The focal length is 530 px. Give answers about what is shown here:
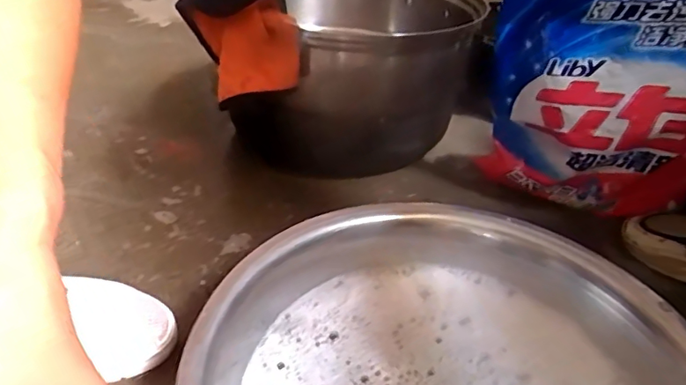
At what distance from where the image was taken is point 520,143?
2.137 feet

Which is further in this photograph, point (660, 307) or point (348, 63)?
point (348, 63)

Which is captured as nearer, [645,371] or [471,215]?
[645,371]

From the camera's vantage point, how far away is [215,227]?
58.3 cm

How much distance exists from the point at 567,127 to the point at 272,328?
387 millimetres

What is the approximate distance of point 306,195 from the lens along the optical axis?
0.670 meters

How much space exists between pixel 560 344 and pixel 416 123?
29.9 centimetres

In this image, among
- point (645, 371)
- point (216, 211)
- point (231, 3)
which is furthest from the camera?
point (216, 211)

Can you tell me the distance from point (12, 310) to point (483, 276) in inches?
15.89

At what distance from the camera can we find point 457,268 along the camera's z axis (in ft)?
1.601

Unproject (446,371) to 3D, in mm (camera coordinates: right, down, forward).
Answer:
(77, 133, 402)

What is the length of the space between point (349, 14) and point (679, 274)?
1.727ft

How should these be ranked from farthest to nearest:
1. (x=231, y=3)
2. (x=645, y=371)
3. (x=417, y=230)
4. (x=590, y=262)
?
(x=231, y=3), (x=417, y=230), (x=590, y=262), (x=645, y=371)

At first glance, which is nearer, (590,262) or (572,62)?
(590,262)

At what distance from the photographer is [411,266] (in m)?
0.480

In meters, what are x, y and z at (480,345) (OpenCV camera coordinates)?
(0.107, 0.119, 0.421)

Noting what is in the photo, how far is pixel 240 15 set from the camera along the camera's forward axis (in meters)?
0.540

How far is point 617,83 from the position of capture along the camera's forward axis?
1.843 feet

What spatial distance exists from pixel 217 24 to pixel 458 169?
0.364 metres

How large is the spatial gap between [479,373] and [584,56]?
13.51 inches

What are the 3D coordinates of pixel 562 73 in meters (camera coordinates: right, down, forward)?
(0.233, -0.127, 0.571)

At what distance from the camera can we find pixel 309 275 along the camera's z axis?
478mm

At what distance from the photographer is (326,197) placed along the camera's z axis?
66.2 cm
